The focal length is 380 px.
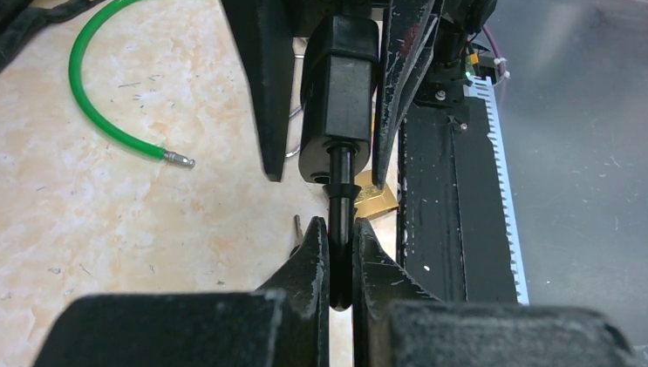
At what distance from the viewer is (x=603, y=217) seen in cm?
42.3

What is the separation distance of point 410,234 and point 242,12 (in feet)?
1.017

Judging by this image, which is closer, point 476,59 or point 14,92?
point 14,92

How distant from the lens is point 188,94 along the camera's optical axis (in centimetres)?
46.2

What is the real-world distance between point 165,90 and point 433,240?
358 mm

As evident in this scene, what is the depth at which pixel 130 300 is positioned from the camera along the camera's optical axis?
38mm

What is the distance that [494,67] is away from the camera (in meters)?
0.535

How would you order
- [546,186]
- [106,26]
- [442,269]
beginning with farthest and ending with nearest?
[106,26] → [546,186] → [442,269]

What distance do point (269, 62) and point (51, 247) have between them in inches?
12.91

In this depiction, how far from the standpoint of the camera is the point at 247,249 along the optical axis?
0.372 meters

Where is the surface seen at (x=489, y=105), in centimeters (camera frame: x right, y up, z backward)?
(22.5, 10.6, -49.7)

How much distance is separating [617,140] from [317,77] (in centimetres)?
53.7

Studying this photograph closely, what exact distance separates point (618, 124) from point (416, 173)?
1.060ft

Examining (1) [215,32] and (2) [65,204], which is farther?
(1) [215,32]

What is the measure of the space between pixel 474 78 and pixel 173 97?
39.9 centimetres

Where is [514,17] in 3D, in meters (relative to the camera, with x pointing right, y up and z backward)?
(0.318, 0.276, -0.603)

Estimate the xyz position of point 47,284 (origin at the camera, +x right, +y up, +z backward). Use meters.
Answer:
(-0.241, -0.088, -0.340)

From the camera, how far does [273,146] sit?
157 millimetres

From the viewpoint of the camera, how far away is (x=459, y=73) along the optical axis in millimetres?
504

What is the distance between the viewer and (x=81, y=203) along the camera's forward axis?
380 mm

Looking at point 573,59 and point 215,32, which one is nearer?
point 215,32

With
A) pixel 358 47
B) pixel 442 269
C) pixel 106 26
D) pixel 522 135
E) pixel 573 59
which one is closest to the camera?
pixel 358 47

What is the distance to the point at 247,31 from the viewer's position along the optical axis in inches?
5.32
